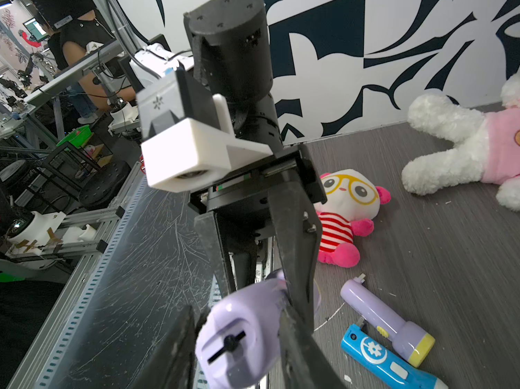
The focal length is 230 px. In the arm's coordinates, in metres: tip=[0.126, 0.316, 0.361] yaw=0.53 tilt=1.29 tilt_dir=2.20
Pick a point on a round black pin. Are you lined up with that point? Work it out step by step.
Round black pin: at (229, 344)
Going straight down, the gripper lands at: (255, 329)
Gap right in the picture ~ -0.012 m
Gap up in the picture ~ -0.005 m
Picture right, in the arm's axes = (cos(yaw), sin(yaw)) = (cos(0.53), sin(0.53)) = (0.863, 0.506)
Picture up, in the arm's axes = (-sin(yaw), cos(yaw)) = (-0.506, 0.863)
Move = gap right * picture right + gap up * picture up = -0.012 * (0.863, 0.506) + (-0.005) * (-0.506, 0.863) = (-0.008, -0.010) m
New position = tip + move = (0.126, 0.316) + (-0.008, -0.010) = (0.118, 0.306) m
Distance to move = sqrt((-0.008)**2 + (-0.010)**2) = 0.013 m
Lined up (within 0.02 m)? 0.013 < 0.02, so yes
